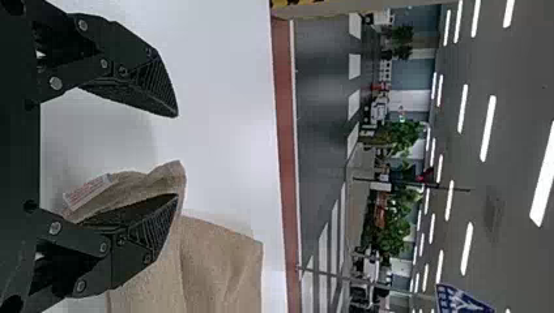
Depth-wise, point (519, 88) or point (342, 288): which comes first? -> In this photo, of point (519, 88) and point (342, 288), the one closer to the camera is point (519, 88).
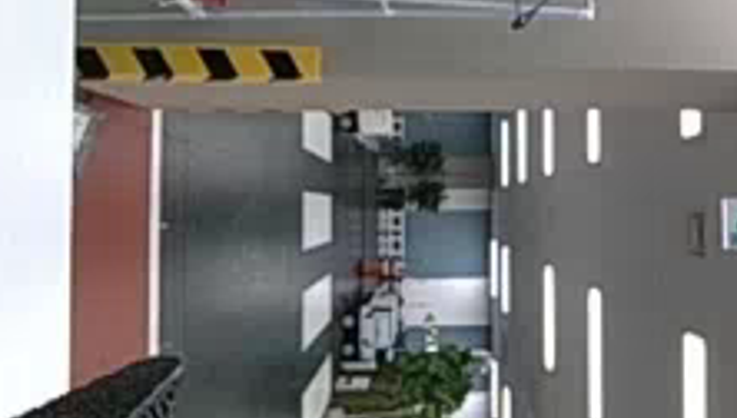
Depth-wise, point (144, 340) or point (97, 77): which comes first? -> In this photo, of point (144, 340) and point (97, 77), the one closer to the camera is point (97, 77).
